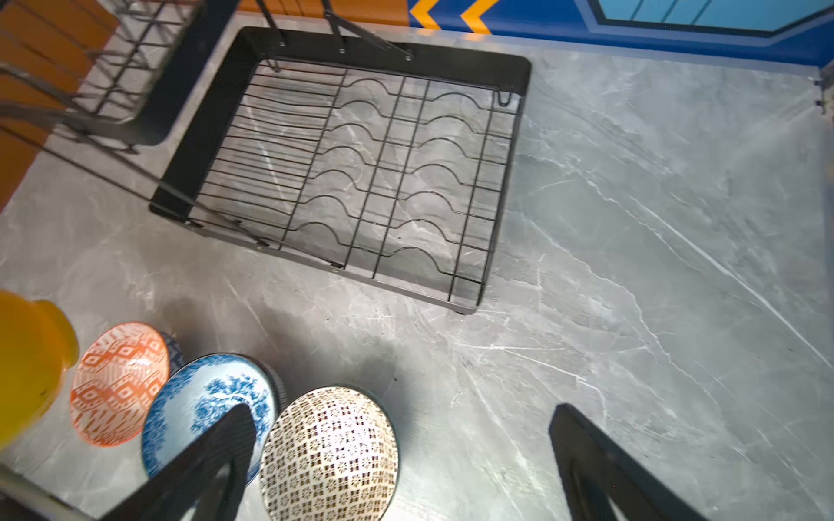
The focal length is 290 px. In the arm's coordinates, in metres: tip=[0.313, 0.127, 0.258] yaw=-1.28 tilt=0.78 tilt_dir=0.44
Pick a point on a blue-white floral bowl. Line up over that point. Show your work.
Blue-white floral bowl: at (203, 406)
Spot straight below the gripper: (436, 370)
Offset right in the image: about -0.243 m
Offset up in the image: about -0.032 m
Image right, in the arm's axes = (cos(yaw), sin(yaw)) = (cos(-1.28), sin(-1.28)) = (0.287, -0.958)
Image up, in the arm's axes = (-sin(yaw), cos(yaw)) = (0.958, 0.287)
Move = offset right * image right + offset up * image up = -0.243 * (0.287, -0.958) + (-0.032) * (0.958, 0.287) = (-0.100, 0.224) m
Goal = tip + move = (0.313, 0.127) + (-0.100, 0.224) = (0.213, 0.351) m
Length of the move = sqrt((-0.100)^2 + 0.224^2) = 0.245 m
Lined up already (within 0.02 m)? 0.245 >= 0.02, so no
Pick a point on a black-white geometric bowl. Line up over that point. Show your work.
Black-white geometric bowl: at (329, 455)
Spot straight below the gripper: (436, 370)
Offset right in the image: about -0.097 m
Offset up in the image: about -0.065 m
Image right, in the arm's axes = (cos(yaw), sin(yaw)) = (cos(-1.28), sin(-1.28)) = (0.287, -0.958)
Image up, in the arm's axes = (-sin(yaw), cos(yaw)) = (0.958, 0.287)
Move = offset right * image right + offset up * image up = -0.097 * (0.287, -0.958) + (-0.065) * (0.958, 0.287) = (-0.090, 0.074) m
Goal = tip + move = (0.313, 0.127) + (-0.090, 0.074) = (0.223, 0.201) m
Length of the move = sqrt((-0.090)^2 + 0.074^2) = 0.117 m
Lined up already (within 0.02 m)? 0.117 >= 0.02, so no
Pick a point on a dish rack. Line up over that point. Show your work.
Dish rack: at (343, 172)
Spot straight below the gripper: (436, 370)
Offset right in the image: about -0.117 m
Offset up in the image: about 0.238 m
Image right, in the arm's axes = (cos(yaw), sin(yaw)) = (cos(-1.28), sin(-1.28)) = (0.287, -0.958)
Image up, in the arm's axes = (-sin(yaw), cos(yaw)) = (0.958, 0.287)
Move = offset right * image right + offset up * image up = -0.117 * (0.287, -0.958) + 0.238 * (0.958, 0.287) = (0.194, 0.180) m
Goal = tip + move = (0.313, 0.127) + (0.194, 0.180) = (0.507, 0.307) m
Length of the move = sqrt(0.194^2 + 0.180^2) = 0.265 m
Lined up already (within 0.02 m)? 0.265 >= 0.02, so no
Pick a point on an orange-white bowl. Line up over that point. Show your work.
Orange-white bowl: at (117, 383)
Spot straight below the gripper: (436, 370)
Offset right in the image: about -0.380 m
Offset up in the image: about -0.014 m
Image right, in the arm's axes = (cos(yaw), sin(yaw)) = (cos(-1.28), sin(-1.28)) = (0.287, -0.958)
Image up, in the arm's axes = (-sin(yaw), cos(yaw)) = (0.958, 0.287)
Move = offset right * image right + offset up * image up = -0.380 * (0.287, -0.958) + (-0.014) * (0.958, 0.287) = (-0.122, 0.360) m
Goal = tip + move = (0.313, 0.127) + (-0.122, 0.360) = (0.191, 0.487) m
Length of the move = sqrt((-0.122)^2 + 0.360^2) = 0.380 m
Lined up already (within 0.02 m)? 0.380 >= 0.02, so no
